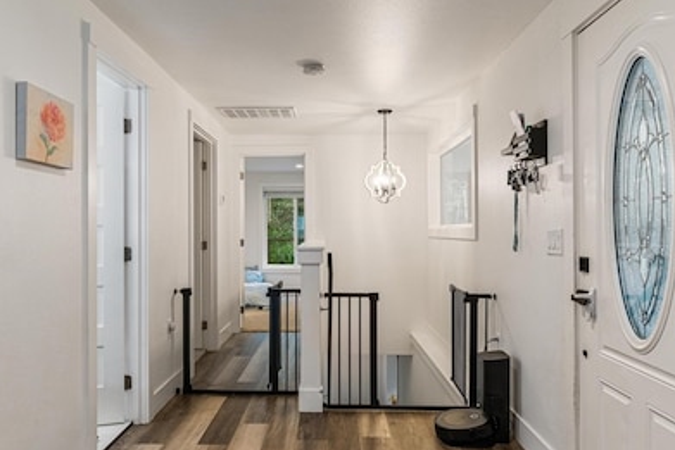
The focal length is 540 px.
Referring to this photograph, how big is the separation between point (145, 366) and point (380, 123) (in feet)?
12.3

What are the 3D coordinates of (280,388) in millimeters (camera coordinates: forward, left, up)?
(4434, 477, -1358)

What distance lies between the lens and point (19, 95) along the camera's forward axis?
6.62 feet

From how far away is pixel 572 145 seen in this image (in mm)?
2517

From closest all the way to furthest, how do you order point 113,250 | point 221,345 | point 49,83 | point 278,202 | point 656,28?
point 656,28
point 49,83
point 113,250
point 221,345
point 278,202

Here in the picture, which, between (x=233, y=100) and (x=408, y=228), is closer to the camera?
(x=233, y=100)

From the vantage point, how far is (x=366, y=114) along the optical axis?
548 centimetres

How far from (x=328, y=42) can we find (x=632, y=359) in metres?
2.33

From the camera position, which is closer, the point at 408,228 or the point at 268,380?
the point at 268,380

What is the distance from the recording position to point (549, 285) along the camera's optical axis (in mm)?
2788

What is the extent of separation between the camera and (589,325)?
2.39 m

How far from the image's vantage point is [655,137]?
1.94 metres

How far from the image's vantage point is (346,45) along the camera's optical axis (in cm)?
334

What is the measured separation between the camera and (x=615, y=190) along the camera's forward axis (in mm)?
2203

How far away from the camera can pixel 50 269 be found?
2245mm

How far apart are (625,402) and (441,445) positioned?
4.39 feet

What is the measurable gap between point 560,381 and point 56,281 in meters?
2.40

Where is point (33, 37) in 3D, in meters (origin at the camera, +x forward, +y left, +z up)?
(2.14, 1.24, 0.77)

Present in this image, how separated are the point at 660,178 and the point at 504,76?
1811 mm

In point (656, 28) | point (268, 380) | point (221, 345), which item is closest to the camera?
point (656, 28)

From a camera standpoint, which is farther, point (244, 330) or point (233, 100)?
point (244, 330)

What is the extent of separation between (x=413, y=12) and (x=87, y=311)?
2247 millimetres

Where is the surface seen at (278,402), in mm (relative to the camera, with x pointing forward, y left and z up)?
(3937, 436, -1307)
